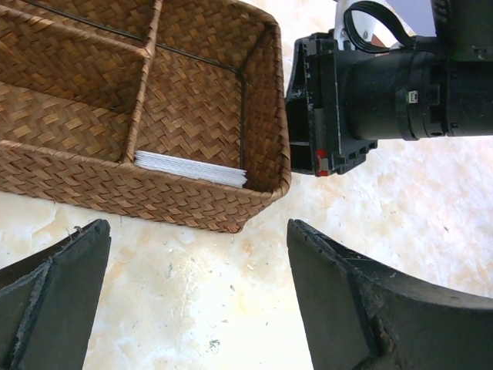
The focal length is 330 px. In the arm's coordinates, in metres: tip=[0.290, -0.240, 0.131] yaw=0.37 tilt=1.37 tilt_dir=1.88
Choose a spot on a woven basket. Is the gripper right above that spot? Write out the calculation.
Woven basket: pixel (22, 89)
Where the gripper would land: (151, 282)
Offset right in the picture ≈ -0.120 m
Offset up in the picture ≈ 0.143 m
Picture right, in the arm's axes = (cos(yaw), sin(yaw)) = (cos(0.37), sin(0.37)) = (0.932, 0.362)
Picture up, in the arm's axes = (-sin(yaw), cos(yaw)) = (-0.362, 0.932)
Move = offset right × picture right + offset up × picture up = -0.120 × (0.932, 0.362) + 0.143 × (-0.362, 0.932) = (-0.164, 0.090) m
Goal = tip + move = (0.290, -0.240) + (-0.164, 0.090) = (0.126, -0.150) m
Length of the move = √((-0.164)² + 0.090²) = 0.187 m
Lined up (within 0.02 m)? 0.187 ≥ 0.02, so no
